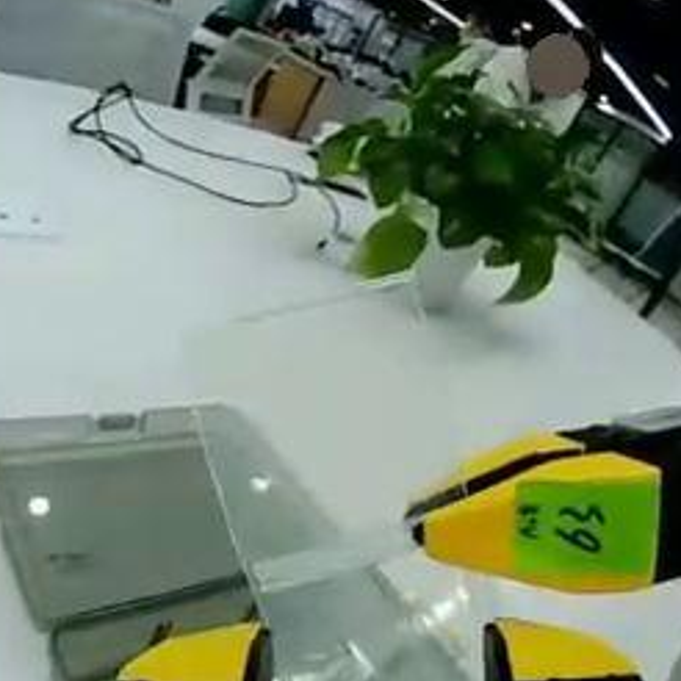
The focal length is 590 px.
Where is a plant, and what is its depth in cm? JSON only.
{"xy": [460, 164], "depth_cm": 61.9}
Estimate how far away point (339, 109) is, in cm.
440.9
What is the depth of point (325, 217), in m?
0.871
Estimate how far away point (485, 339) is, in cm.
77.4
